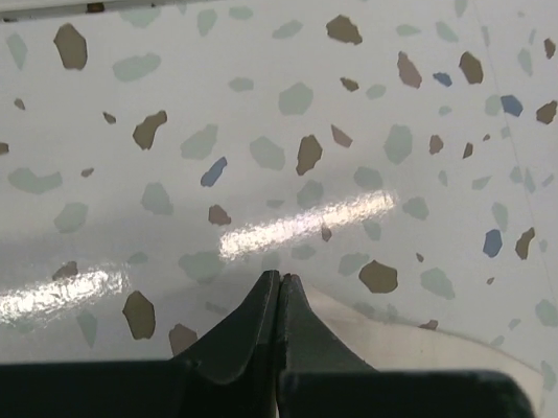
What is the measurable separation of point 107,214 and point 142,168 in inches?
0.97

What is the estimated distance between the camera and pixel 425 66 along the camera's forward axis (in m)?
0.218

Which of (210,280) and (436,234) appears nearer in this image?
(210,280)

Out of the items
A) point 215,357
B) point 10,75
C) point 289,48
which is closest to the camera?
point 215,357

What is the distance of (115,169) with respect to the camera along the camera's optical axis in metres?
0.181

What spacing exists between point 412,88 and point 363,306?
118mm

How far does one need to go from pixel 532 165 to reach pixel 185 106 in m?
0.195

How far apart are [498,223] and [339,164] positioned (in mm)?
99

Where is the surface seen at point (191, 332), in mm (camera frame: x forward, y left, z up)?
(181, 38, -55)

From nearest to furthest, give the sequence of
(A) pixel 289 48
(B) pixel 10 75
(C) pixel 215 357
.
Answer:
(C) pixel 215 357
(B) pixel 10 75
(A) pixel 289 48

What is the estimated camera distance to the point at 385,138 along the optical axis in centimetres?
20.9

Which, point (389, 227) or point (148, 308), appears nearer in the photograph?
point (148, 308)

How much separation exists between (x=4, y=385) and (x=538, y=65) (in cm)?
28.7

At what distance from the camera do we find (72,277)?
173mm

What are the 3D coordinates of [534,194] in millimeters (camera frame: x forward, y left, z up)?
(226, -148, 8)

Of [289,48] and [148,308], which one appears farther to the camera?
[289,48]

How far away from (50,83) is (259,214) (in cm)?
10.6

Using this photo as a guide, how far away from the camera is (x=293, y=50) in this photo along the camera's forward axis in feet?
0.665

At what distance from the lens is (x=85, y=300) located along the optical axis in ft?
0.569

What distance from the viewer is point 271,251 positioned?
0.191 meters

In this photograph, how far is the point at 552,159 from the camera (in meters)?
0.231

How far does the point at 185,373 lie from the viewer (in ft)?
0.118

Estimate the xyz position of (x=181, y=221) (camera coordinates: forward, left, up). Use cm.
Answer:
(18.4, 4.3, -0.5)
